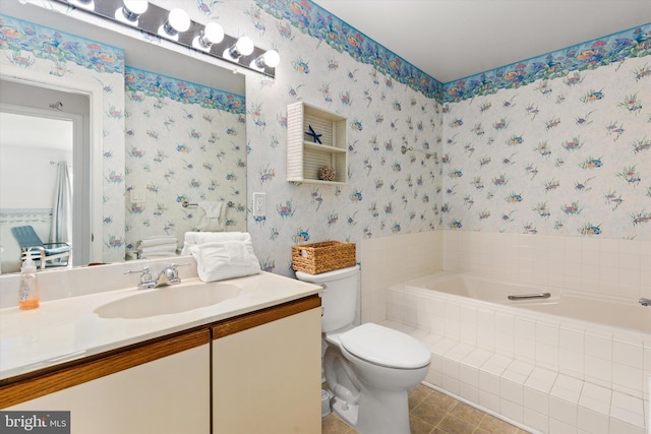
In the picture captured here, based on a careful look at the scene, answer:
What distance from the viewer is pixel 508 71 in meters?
2.89

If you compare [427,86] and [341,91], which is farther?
[427,86]

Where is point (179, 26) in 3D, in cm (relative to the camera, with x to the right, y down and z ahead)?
(-64, -84, 141)

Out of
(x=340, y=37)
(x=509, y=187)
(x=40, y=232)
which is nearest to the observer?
(x=40, y=232)

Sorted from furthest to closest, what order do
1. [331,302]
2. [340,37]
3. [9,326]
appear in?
[340,37] > [331,302] > [9,326]

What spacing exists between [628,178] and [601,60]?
0.92 meters

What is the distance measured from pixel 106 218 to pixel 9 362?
0.70 m

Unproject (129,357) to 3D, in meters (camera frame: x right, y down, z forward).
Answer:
(-0.52, 0.37, 0.86)

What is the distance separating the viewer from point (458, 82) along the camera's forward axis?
3230mm

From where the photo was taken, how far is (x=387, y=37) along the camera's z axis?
8.00ft

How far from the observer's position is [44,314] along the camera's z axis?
1019mm

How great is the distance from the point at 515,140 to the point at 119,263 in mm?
3109

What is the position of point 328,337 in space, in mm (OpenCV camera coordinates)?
(15, 696, 1848)

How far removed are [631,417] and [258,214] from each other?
2.05 m

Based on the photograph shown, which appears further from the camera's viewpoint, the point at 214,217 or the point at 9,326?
the point at 214,217

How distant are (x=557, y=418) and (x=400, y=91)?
8.07 ft

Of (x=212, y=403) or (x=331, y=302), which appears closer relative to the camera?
(x=212, y=403)

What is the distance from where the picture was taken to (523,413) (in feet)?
5.74

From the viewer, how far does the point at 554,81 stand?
265 centimetres

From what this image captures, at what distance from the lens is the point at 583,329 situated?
182 cm

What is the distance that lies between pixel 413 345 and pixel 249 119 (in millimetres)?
1472

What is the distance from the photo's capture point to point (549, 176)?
271 centimetres

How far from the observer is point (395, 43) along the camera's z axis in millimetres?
2527
